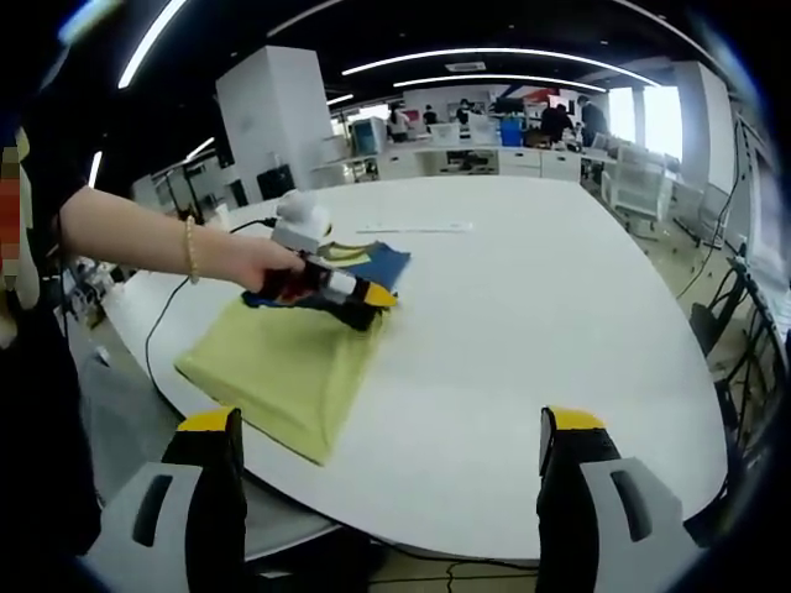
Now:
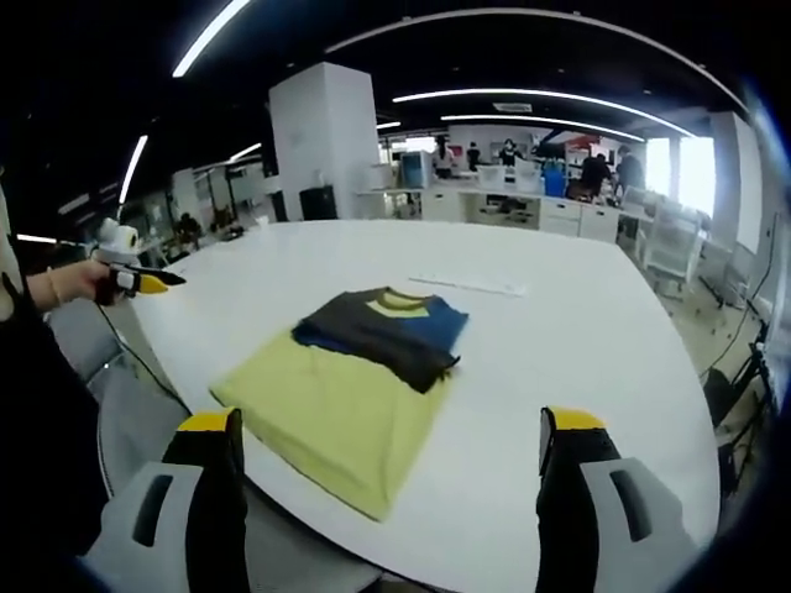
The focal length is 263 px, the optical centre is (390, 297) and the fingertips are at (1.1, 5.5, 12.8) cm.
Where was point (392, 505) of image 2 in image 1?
[333, 446]
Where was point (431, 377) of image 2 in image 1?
[370, 315]
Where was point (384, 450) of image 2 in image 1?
[323, 391]
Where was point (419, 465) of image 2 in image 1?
[360, 403]
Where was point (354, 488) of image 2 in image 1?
[295, 432]
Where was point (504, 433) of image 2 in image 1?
[450, 364]
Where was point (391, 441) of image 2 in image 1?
[330, 382]
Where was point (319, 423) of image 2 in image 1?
[265, 374]
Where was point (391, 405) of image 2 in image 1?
[330, 348]
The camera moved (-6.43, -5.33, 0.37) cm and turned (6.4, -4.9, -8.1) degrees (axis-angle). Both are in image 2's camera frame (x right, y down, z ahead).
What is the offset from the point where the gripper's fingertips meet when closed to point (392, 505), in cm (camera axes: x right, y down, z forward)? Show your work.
In image 1: (333, 446)
Lens distortion: too large to triangulate
Depth ~ 21.5 cm
Right of the camera ~ 0.3 cm
Down from the camera ~ 22.3 cm
From the fingertips = (right, down, depth) - fingertips = (0.3, 22.3, 21.5) - (1.1, 5.5, 12.8) = (-0.8, 16.8, 8.7) cm
Between the fingers? no
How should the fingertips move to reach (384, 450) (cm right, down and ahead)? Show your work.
In image 1: (323, 391)
Lens distortion: too large to triangulate
Depth ~ 27.9 cm
Right of the camera ~ -0.6 cm
Down from the camera ~ 18.6 cm
From the fingertips = (right, down, depth) - fingertips = (-0.6, 18.6, 27.9) - (1.1, 5.5, 12.8) = (-1.7, 13.1, 15.1) cm
Between the fingers? no
